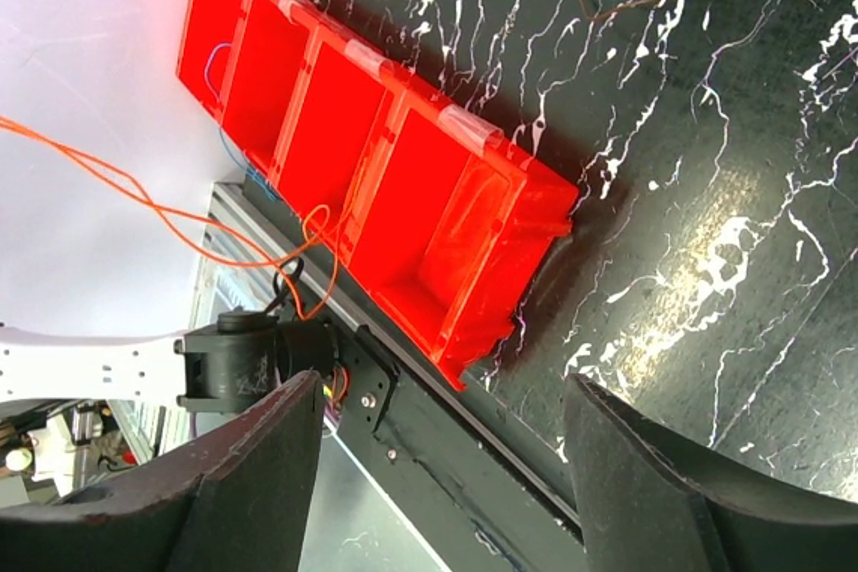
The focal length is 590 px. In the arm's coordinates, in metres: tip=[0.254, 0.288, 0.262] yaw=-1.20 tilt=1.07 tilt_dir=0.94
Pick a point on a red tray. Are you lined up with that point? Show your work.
Red tray: at (447, 211)
Spot straight below the gripper: (757, 328)
Gap right in the image ~ -0.230 m
Gap up in the image ~ 0.085 m
Image right, in the arm's axes = (cos(yaw), sin(yaw)) = (cos(-1.20), sin(-1.20)) = (0.362, -0.932)
Image up, in the arm's axes = (-sin(yaw), cos(yaw)) = (0.932, 0.362)
Move = gap right * image right + gap up * image up = -0.230 * (0.362, -0.932) + 0.085 * (0.932, 0.362) = (-0.004, 0.245) m
Goal = tip + move = (0.254, 0.288) + (-0.004, 0.245) = (0.250, 0.533) m
Distance to move = sqrt((-0.004)**2 + 0.245**2) = 0.245 m
Lined up (within 0.02 m)? 0.245 >= 0.02, so no
